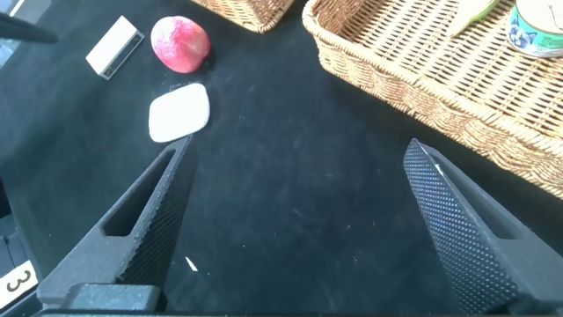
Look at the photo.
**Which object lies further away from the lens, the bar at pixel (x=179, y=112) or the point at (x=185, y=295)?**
The bar at pixel (x=179, y=112).

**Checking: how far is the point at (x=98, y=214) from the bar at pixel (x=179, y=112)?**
18 centimeters.

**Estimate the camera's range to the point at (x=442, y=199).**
10 centimeters.

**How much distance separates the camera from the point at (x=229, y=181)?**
33 centimeters.

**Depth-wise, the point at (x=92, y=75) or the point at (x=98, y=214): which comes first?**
The point at (x=98, y=214).

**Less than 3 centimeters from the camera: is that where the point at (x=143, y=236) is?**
No.

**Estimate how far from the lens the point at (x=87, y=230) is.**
40 centimeters.

